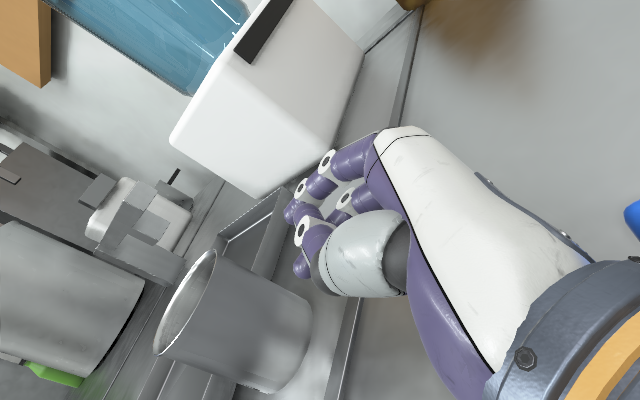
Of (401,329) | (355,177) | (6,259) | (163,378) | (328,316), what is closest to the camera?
(355,177)

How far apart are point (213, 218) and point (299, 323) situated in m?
0.776

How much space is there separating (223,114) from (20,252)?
102.2cm

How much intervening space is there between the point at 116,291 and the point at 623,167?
1395 mm

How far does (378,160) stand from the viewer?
12.6 centimetres

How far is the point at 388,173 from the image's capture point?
117 millimetres

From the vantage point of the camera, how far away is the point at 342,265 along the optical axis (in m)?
0.111

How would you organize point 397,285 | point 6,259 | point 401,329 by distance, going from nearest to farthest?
point 397,285 → point 401,329 → point 6,259

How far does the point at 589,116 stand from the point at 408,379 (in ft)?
0.692

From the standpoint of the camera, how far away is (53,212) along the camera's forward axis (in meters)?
1.757

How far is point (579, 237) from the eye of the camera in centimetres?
18.4

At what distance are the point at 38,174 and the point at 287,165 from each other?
1.866m

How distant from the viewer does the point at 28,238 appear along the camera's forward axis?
3.674 ft

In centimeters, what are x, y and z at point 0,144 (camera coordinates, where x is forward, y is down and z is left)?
(188.2, -31.5, 181.1)

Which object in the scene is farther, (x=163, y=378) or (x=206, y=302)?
(x=163, y=378)

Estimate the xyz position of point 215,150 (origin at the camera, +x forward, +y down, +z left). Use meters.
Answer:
(0.607, -0.091, 0.191)

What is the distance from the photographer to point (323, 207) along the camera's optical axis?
46.0 centimetres

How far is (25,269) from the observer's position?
105.1 centimetres

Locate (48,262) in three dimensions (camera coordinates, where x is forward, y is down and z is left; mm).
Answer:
(1104, 208, 902)

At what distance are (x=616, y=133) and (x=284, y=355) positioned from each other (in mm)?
298

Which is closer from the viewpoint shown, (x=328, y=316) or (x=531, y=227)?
(x=531, y=227)

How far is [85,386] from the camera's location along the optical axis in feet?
3.835

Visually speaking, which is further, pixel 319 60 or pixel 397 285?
pixel 319 60
